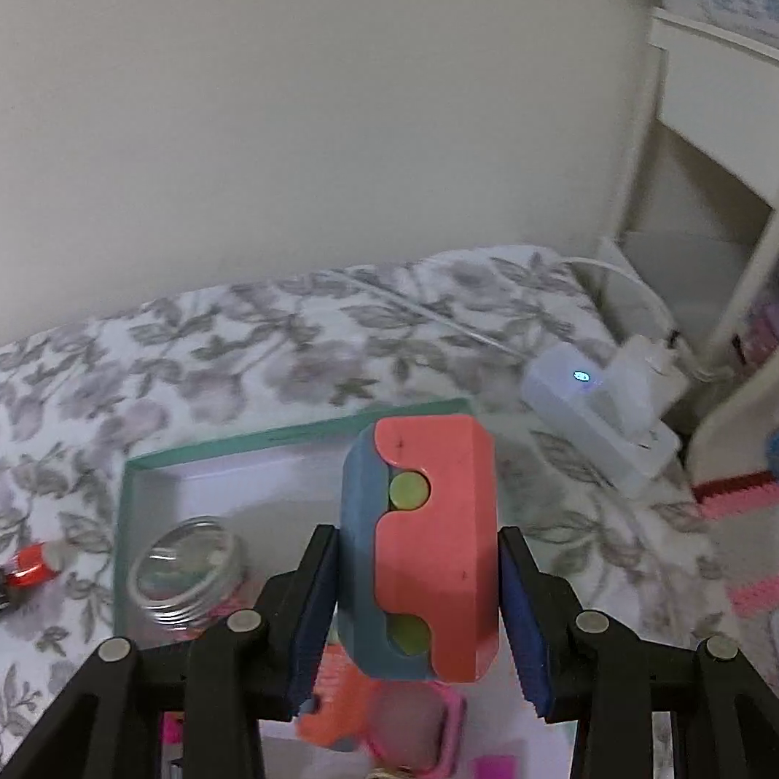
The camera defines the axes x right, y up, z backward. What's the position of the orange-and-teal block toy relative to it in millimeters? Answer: (2, -20, -109)
